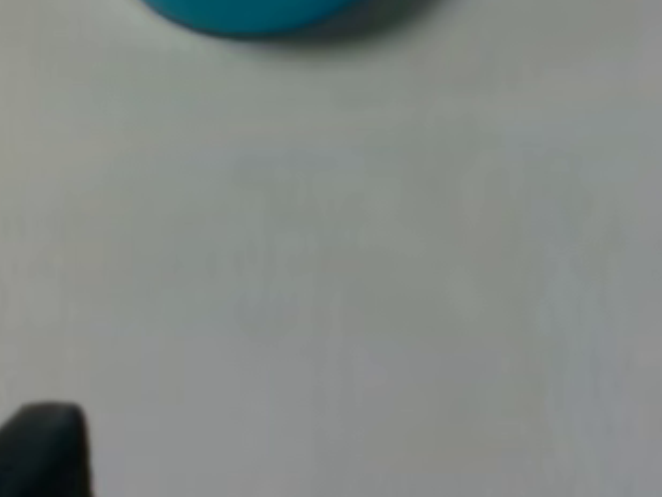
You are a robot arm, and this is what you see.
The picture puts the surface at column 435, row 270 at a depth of 37.9 cm.
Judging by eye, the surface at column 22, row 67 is 42.3 cm from the camera.
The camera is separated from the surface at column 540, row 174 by 39.4 cm.
